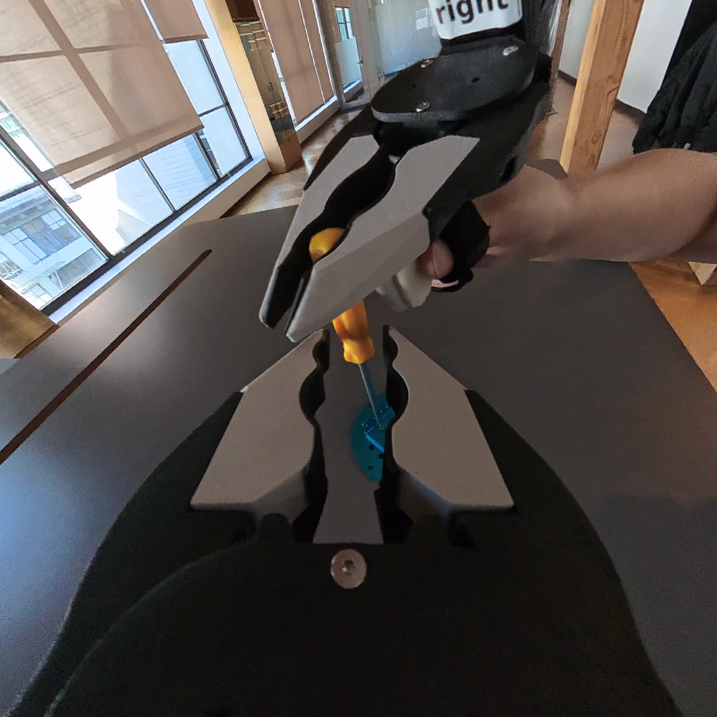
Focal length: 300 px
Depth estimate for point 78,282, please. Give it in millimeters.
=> 3006 mm.
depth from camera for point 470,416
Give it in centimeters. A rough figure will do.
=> 8 cm.
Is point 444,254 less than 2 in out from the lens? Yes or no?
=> No.
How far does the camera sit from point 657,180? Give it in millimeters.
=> 206 mm.
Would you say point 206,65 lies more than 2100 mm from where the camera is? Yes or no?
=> Yes.
